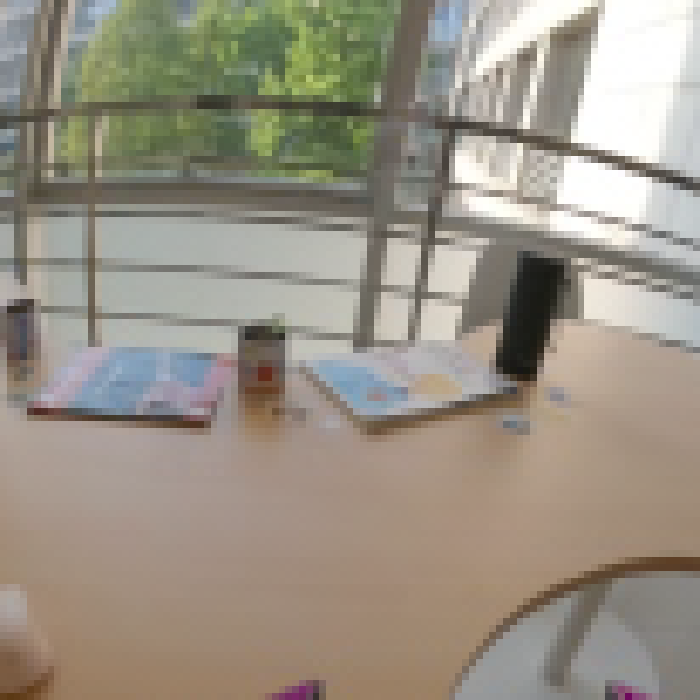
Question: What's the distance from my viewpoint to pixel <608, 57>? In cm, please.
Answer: About 219.6cm.

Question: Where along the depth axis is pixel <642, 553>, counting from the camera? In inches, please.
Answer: Looks like 22.8in.

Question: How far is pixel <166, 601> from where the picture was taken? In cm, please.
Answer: Looks like 47.6cm.

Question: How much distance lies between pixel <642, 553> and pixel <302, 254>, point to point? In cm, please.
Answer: approx 182.0cm

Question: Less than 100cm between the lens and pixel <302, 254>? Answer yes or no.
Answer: No

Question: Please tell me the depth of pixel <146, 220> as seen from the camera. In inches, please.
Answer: That's 86.6in.

